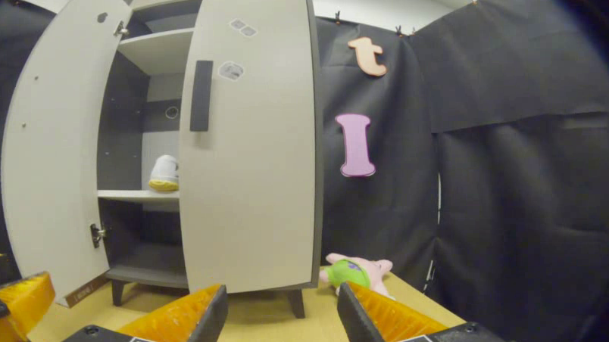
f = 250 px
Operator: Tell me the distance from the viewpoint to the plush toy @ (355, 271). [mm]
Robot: 604 mm.
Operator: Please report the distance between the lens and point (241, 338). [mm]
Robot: 364 mm.
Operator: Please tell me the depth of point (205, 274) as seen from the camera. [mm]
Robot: 382 mm.
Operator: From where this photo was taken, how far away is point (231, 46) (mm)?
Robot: 422 mm.
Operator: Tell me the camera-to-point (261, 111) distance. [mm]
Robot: 436 mm.
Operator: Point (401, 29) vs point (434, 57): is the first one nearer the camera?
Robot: Nope.
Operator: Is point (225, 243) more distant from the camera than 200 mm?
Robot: Yep.
